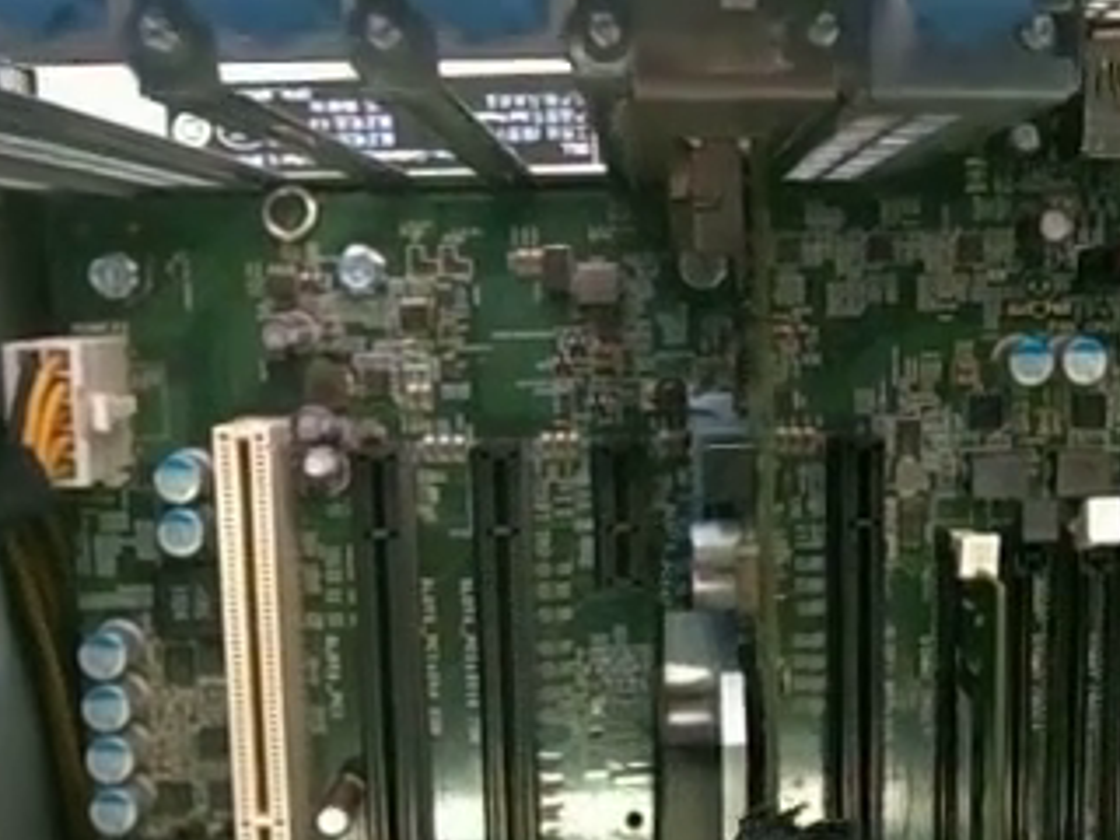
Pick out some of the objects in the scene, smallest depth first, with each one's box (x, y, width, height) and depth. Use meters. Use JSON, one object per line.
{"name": "cylindrical capacitor", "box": [150, 448, 64, 56], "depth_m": 0.231}
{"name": "cylindrical capacitor", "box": [154, 508, 52, 52], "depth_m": 0.232}
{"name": "cylindrical capacitor", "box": [77, 620, 70, 62], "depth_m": 0.233}
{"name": "cylindrical capacitor", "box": [80, 676, 67, 59], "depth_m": 0.233}
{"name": "cylindrical capacitor", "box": [84, 735, 56, 53], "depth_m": 0.234}
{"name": "cylindrical capacitor", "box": [88, 780, 62, 60], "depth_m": 0.235}
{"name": "cylindrical capacitor", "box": [1060, 336, 50, 52], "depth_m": 0.235}
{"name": "cylindrical capacitor", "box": [1004, 336, 53, 52], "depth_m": 0.236}

